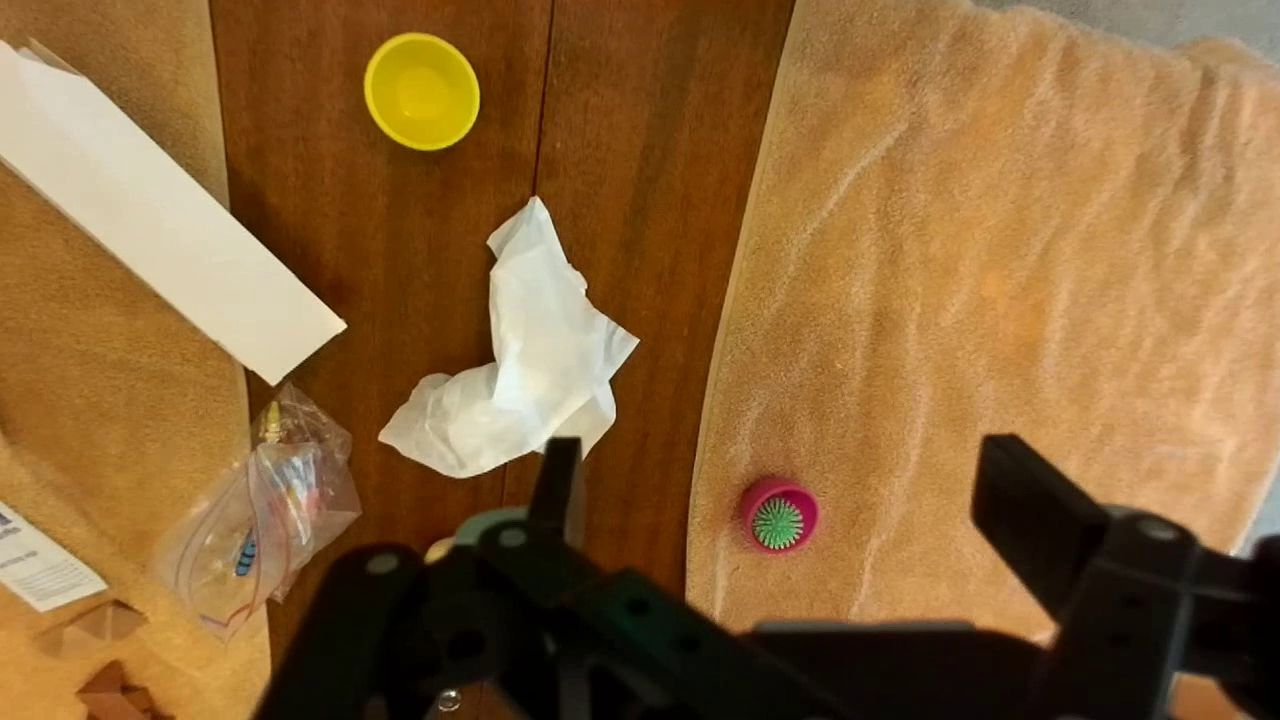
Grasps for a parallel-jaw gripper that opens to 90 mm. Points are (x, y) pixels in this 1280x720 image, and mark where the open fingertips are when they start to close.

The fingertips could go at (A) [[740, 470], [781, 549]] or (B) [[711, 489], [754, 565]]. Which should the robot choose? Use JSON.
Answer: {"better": "A", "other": "slips"}

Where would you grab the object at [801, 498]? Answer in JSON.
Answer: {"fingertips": [[731, 536], [810, 474]]}

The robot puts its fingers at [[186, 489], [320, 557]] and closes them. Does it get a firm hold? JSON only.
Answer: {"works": true}

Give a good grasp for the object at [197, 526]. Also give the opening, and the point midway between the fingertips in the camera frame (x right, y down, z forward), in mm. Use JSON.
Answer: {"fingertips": [[187, 488], [314, 566]], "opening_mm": 90, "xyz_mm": [-244, 103, 459]}

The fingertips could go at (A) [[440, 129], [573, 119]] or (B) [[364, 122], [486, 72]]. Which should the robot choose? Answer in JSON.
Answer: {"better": "B", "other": "finger_hits_object"}

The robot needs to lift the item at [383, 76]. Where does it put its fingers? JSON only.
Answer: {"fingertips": [[407, 162], [442, 22]]}

